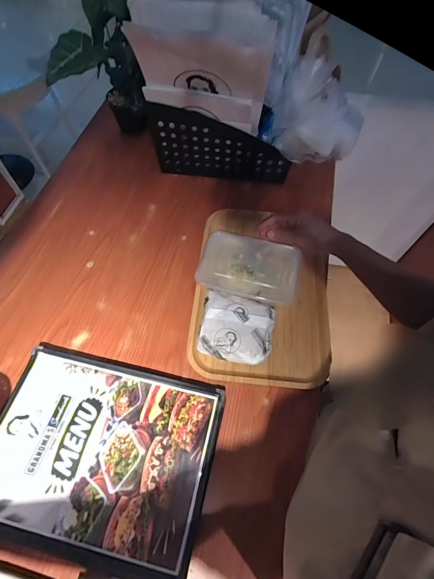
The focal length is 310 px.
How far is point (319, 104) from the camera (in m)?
0.55
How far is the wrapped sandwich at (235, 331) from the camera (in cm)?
51.1
